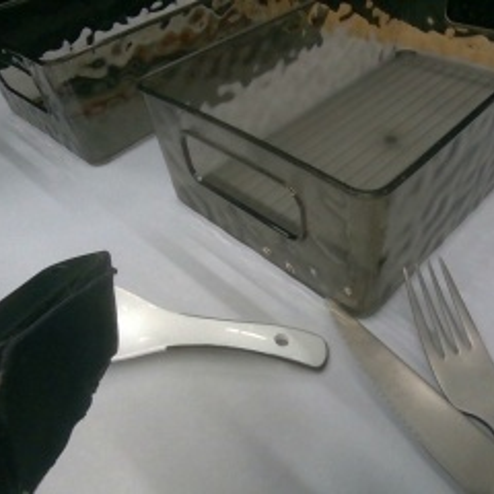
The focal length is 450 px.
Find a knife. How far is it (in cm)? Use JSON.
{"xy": [460, 447], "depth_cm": 16.1}
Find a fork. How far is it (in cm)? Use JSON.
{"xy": [464, 365], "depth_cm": 18.0}
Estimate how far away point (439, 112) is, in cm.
31.9
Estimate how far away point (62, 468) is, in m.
0.173
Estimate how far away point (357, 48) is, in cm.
34.9
